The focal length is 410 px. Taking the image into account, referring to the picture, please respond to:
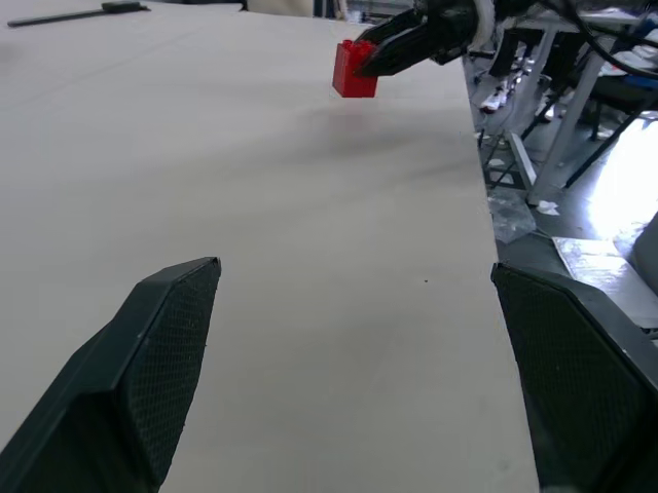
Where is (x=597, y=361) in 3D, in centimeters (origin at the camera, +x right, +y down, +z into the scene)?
(4.3, 1.8, 6.5)

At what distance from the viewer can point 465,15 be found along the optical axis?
301 mm

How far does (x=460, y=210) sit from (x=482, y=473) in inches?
6.56

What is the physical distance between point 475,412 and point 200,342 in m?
0.11

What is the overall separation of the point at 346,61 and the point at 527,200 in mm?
1402

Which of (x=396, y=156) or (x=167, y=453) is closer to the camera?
(x=167, y=453)

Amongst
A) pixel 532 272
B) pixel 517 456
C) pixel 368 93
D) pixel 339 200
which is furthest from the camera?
pixel 368 93

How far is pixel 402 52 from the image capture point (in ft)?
1.07

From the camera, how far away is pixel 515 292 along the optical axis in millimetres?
91

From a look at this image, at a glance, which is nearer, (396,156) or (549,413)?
(549,413)

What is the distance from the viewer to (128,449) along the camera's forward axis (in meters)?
0.06

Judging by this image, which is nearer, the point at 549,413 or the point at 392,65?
the point at 549,413

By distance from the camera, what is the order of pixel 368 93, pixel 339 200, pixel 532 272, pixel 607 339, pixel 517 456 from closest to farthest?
pixel 607 339 → pixel 532 272 → pixel 517 456 → pixel 339 200 → pixel 368 93

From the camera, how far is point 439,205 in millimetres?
261

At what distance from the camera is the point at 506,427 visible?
0.465 ft

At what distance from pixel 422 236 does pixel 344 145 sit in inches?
4.88

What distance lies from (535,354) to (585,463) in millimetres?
21

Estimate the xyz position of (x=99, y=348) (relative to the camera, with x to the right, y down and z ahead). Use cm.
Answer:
(-3.5, 1.5, 6.1)

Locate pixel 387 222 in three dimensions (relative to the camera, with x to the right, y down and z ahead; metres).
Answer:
(0.035, -0.016, 0.244)

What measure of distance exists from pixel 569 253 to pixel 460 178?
4.007ft

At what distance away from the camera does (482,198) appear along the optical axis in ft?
0.89

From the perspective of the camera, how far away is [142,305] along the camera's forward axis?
6.9 centimetres

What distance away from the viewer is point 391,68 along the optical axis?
0.34 metres
